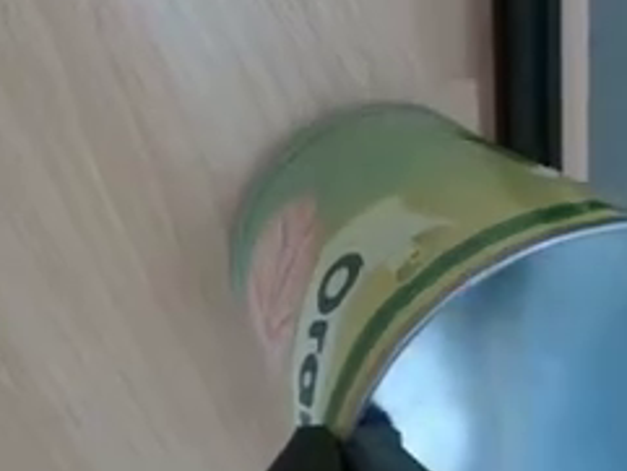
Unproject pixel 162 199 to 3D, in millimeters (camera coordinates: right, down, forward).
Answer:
(-61, -14, 337)

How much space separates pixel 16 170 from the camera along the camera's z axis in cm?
31.6

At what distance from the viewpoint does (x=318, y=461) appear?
89mm

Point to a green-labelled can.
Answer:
(407, 264)

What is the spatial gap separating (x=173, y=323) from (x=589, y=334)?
0.770 ft

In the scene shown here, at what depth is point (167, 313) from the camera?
13.58 inches

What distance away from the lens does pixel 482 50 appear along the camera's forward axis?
37.4 centimetres

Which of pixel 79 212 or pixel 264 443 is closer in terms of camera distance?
pixel 79 212

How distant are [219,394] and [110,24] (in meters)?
0.156

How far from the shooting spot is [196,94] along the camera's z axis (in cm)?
33.5

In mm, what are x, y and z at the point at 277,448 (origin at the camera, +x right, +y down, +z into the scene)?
(-17, 96, 371)

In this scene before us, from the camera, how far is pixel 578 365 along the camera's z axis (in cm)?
13.7

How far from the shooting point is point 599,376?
0.137 meters

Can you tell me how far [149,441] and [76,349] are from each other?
0.052m

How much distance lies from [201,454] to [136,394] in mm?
41

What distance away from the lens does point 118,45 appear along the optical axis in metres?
0.322

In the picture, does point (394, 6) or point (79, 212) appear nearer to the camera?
point (79, 212)
